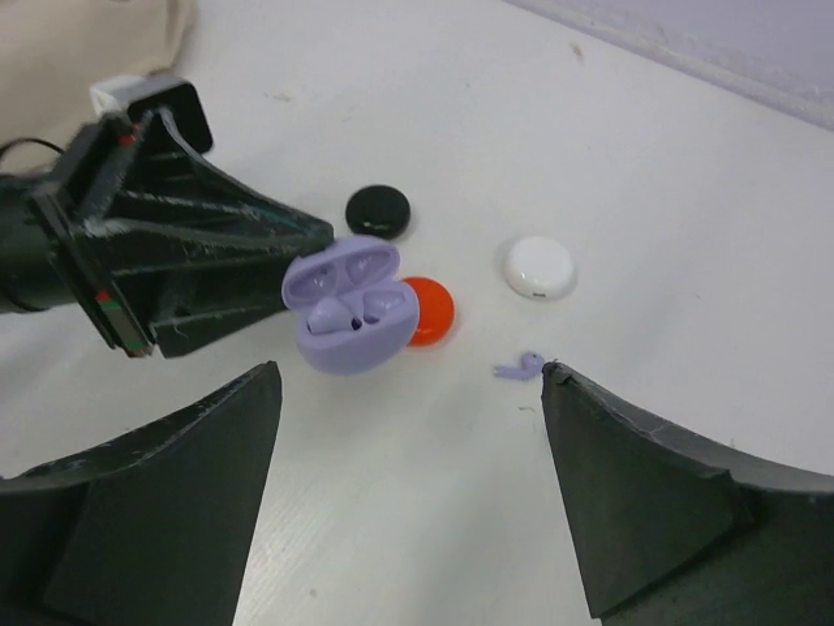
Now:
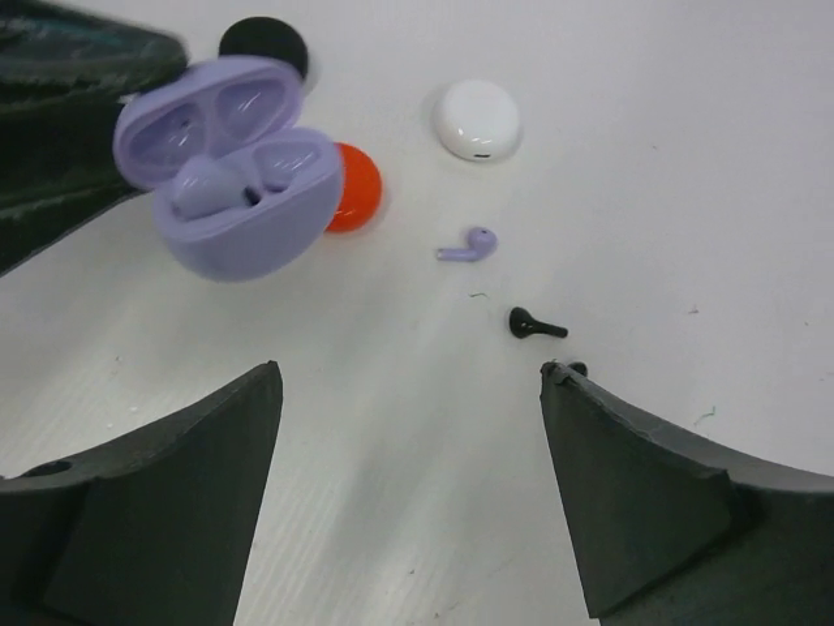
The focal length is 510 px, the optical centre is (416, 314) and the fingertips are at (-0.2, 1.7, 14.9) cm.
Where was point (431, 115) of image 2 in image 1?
[501, 261]
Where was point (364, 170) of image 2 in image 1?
[440, 300]
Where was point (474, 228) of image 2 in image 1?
[527, 352]
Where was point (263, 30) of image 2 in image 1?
[380, 194]
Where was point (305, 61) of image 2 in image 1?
[407, 216]
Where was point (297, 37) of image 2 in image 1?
[404, 199]
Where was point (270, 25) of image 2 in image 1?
[385, 191]
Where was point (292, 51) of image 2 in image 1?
[399, 209]
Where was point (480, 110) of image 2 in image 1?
[540, 260]
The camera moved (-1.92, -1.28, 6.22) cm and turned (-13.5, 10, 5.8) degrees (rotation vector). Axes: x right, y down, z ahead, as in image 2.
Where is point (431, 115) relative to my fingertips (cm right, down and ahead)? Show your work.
Same point in image 1: (501, 261)
Lens distortion: small
Without the rotation = (501, 261) rotated by (13.5, -10, -5.8) degrees = (401, 131)
Shift in x = 401 − 431 = -30 px
Pixels from centre = 401 − 416 = -15 px
Depth = (focal length × move right − pixels from centre × move ahead) ÷ shift = (510 × (-1.92) − (-15) × 6.22) ÷ (-30) = (-979.2 − (-93.3)) ÷ (-30) = -885.9 ÷ (-30) = 29.5 cm
Right of the camera = (x − centre x) × depth ÷ focal length = (431 − 416) × 29.5 ÷ 510 = 0.9 cm
Down from the camera = (y − centre y) × depth ÷ focal length = (115 − 314) × 29.5 ÷ 510 = -11.5 cm
Offset = (right, down, depth) − fingertips = (0.9, -11.5, 29.5) − (-0.2, 1.7, 14.9) = (1.1, -13.2, 14.6) cm
Would the fingertips close on that exact spot? no
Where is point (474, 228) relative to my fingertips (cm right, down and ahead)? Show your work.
Same point in image 1: (527, 352)
Lens distortion: small
Without the rotation = (527, 352) rotated by (13.5, -10, -5.8) degrees = (434, 225)
Shift in x = 434 − 474 = -40 px
Pixels from centre = 434 − 416 = 18 px
Depth = (focal length × move right − pixels from centre × move ahead) ÷ shift = (510 × (-1.92) − 18 × 6.22) ÷ (-40) = (-979.2 − 111.96) ÷ (-40) = -1091.16 ÷ (-40) = 27.3 cm
Right of the camera = (x − centre x) × depth ÷ focal length = (474 − 416) × 27.3 ÷ 510 = 3.1 cm
Down from the camera = (y − centre y) × depth ÷ focal length = (228 − 314) × 27.3 ÷ 510 = -4.6 cm
Offset = (right, down, depth) − fingertips = (3.1, -4.6, 27.3) − (-0.2, 1.7, 14.9) = (3.3, -6.3, 12.4) cm
Would the fingertips close on that exact spot? no
